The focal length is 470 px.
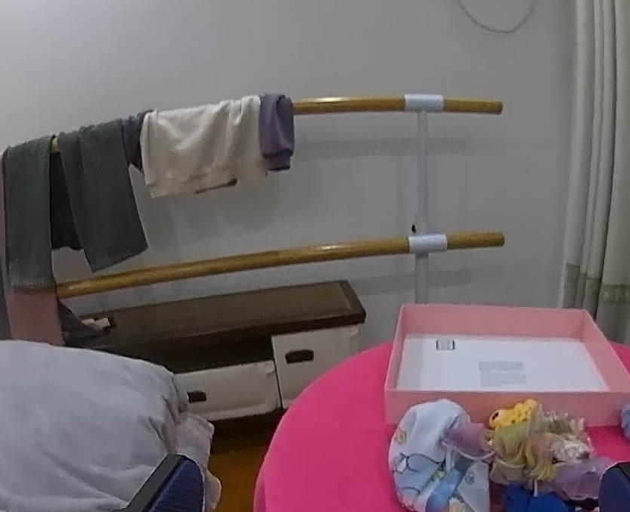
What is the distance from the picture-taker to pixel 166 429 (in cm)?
70.2

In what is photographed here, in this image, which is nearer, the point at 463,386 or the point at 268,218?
the point at 463,386

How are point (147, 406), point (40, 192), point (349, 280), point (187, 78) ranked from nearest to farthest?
point (147, 406) → point (40, 192) → point (187, 78) → point (349, 280)

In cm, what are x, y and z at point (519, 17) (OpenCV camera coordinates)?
(83.9, -110.1, 179.1)

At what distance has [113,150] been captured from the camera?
1492 millimetres

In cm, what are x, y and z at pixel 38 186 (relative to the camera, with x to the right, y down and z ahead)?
(-99.2, -27.6, 148.0)

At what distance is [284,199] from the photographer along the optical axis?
1.927m

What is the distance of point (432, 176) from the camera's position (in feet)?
6.463

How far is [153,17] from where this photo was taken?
1643 millimetres

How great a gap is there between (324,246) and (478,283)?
2.988ft

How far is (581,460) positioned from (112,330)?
1.676 m

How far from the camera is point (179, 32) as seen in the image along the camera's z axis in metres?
1.675

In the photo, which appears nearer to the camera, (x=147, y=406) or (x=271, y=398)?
(x=147, y=406)

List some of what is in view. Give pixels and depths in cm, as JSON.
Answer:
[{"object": "low bench", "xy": [225, 320], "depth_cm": 169.0}, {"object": "open pink box", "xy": [505, 329], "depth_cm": 80.9}, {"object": "light blue printed cloth", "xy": [436, 479], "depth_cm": 44.3}]

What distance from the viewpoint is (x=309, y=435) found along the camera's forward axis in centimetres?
59.5

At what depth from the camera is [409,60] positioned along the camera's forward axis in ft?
5.956

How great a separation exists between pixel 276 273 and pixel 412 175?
0.693m

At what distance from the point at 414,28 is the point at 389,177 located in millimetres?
645
